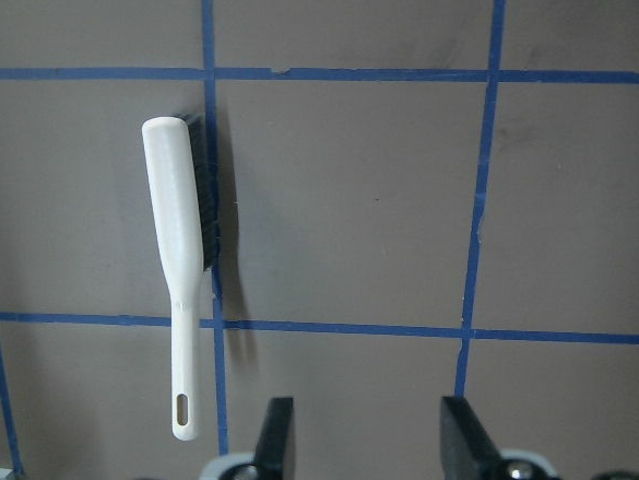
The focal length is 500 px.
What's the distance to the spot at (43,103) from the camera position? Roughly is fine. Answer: About 462 mm.
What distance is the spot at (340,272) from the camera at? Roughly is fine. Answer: About 482 mm.
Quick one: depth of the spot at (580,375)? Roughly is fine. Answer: About 489 mm.
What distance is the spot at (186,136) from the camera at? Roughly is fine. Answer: About 411 mm.
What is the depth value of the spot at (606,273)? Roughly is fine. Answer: About 460 mm.
